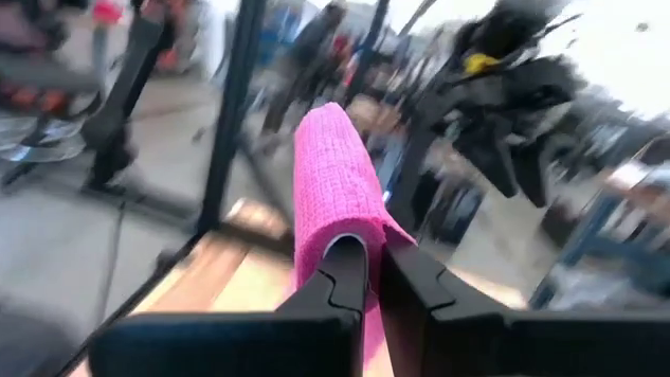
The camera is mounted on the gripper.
Operator: how far is it the point at [446, 264] to the point at [441, 215]
(A) 0.88 m
(B) 0.44 m
(C) 0.22 m
(D) 1.75 m
Robot: (B) 0.44 m
Operator: I'm checking: the point at [446, 264] further than 5.4 m from the camera?
(A) No
(B) Yes
Robot: (A) No
Operator: Guess how far the point at [152, 213] is from the lens.
(A) 0.71 m
(B) 1.08 m
Robot: (A) 0.71 m
